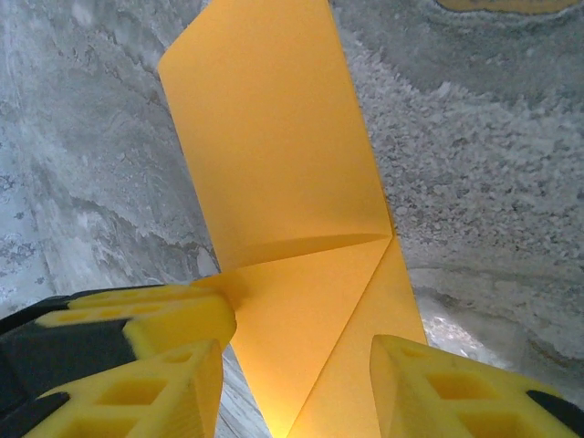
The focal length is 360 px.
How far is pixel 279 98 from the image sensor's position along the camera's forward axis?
12.2cm

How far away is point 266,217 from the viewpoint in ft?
0.469

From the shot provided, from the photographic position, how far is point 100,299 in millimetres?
142

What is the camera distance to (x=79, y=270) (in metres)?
0.420

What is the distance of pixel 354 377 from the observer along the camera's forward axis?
131mm

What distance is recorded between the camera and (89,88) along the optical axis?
0.246 metres

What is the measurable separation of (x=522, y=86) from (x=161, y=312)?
0.117m

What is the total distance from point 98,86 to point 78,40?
1.42 inches

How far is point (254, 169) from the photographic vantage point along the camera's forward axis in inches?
5.55

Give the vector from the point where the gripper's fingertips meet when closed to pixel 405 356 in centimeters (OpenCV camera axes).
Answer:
(2.3, -0.6, -1.6)

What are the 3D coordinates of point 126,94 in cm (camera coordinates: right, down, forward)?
(-9.7, -7.3, 20.7)

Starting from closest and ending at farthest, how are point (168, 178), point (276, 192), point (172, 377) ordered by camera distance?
1. point (172, 377)
2. point (276, 192)
3. point (168, 178)

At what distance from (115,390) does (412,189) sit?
0.274ft

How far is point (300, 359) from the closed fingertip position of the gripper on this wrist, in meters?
0.062

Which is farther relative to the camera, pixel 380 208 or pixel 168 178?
pixel 168 178

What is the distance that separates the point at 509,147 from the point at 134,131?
0.650 ft

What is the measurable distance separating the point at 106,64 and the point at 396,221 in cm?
20.6

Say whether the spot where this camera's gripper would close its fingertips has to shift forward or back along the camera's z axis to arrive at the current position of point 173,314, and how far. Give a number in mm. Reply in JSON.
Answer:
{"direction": "forward", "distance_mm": 25}

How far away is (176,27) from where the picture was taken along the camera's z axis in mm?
154

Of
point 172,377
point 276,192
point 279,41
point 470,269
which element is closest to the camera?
point 172,377

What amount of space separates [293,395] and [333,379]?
33 millimetres

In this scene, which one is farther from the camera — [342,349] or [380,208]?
[342,349]

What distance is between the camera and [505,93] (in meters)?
0.075

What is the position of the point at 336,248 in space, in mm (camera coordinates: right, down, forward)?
(15, 10, 121)

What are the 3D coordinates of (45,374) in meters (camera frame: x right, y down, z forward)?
(-0.073, 0.045, 0.103)

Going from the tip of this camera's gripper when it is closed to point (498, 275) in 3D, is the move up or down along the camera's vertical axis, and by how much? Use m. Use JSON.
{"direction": "up", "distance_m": 0.022}

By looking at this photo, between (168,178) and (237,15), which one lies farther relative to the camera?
(168,178)
